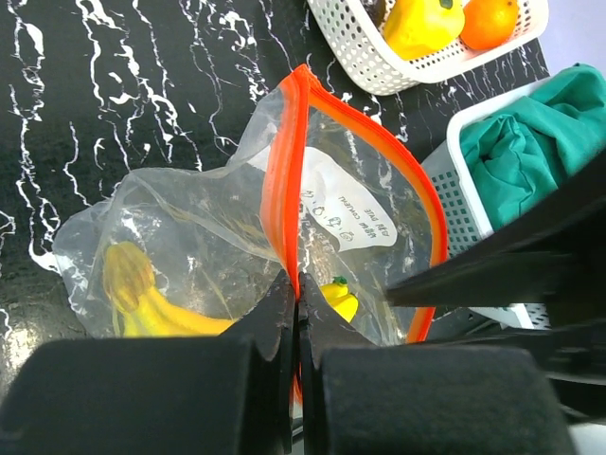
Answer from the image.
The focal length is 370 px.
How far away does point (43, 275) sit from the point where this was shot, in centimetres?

approx. 28 centimetres

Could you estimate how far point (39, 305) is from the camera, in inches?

approx. 11 inches

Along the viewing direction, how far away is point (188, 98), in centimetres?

approx. 35 centimetres

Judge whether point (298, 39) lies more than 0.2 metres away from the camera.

yes

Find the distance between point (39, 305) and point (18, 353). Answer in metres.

approx. 0.03 metres

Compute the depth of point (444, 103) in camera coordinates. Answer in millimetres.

approx. 514 millimetres

